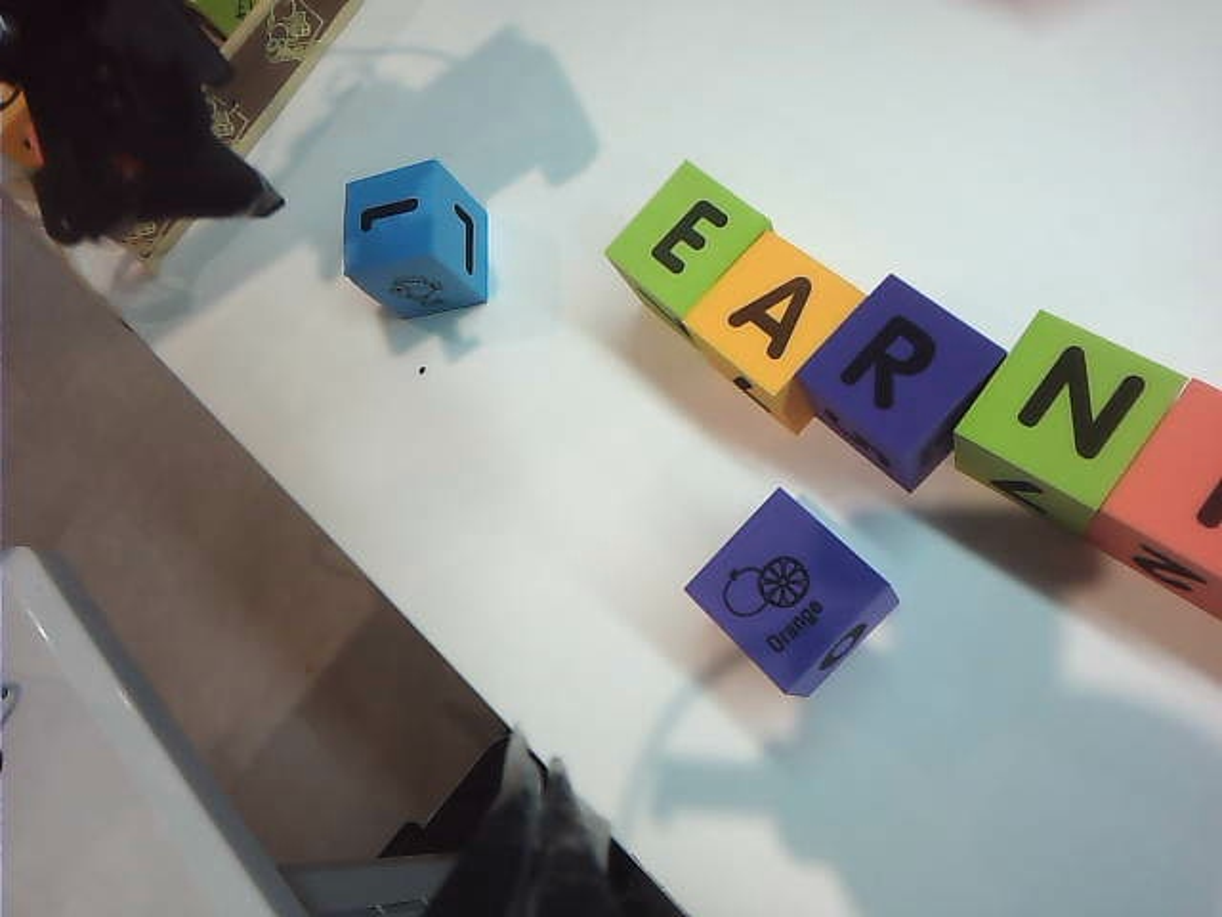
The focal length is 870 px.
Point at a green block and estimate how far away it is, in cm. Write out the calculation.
Pixel: (694, 228)
Endpoints: (636, 291), (729, 192)
Size in the image = √((729 - 636)² + (291 - 192)²) = 136 px
True size ≈ 5.5 cm
Depth = focal length · true size / size in the image = 870 · 5.5 / 136 = 35.2 cm
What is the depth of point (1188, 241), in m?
0.340
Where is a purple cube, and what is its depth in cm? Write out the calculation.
Pixel: (892, 381)
Endpoints: (840, 324), (956, 421)
Size in the image = √((956 - 840)² + (421 - 324)²) = 151 px
True size ≈ 5.4 cm
Depth = focal length · true size / size in the image = 870 · 5.4 / 151 = 31.1 cm
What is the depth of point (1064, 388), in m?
0.293
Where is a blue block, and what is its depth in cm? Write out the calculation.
Pixel: (413, 224)
Endpoints: (416, 165), (416, 316)
Size in the image = 316 - 165 = 151 px
True size ≈ 7.7 cm
Depth = focal length · true size / size in the image = 870 · 7.7 / 151 = 44.4 cm
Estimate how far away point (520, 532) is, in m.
0.413
